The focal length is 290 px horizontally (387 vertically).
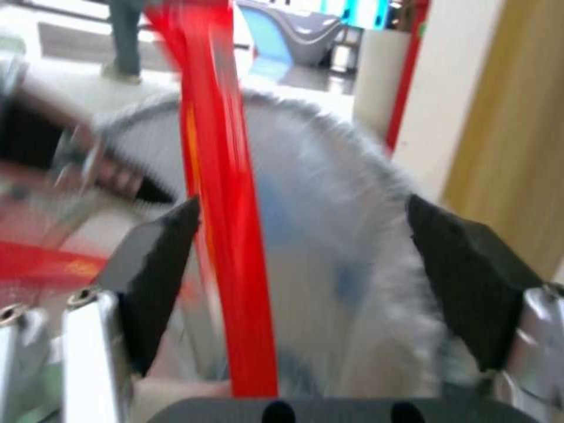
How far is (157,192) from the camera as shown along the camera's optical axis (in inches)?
8.07

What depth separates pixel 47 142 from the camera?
160 millimetres

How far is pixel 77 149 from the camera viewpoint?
0.564 ft

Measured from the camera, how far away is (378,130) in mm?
1350

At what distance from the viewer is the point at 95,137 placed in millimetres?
177

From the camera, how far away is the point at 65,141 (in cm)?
16.6

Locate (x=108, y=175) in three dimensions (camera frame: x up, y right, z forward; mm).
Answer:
(17, -116, 189)

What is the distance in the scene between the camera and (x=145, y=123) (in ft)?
0.64

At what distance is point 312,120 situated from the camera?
0.18 meters

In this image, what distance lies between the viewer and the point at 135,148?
7.77 inches
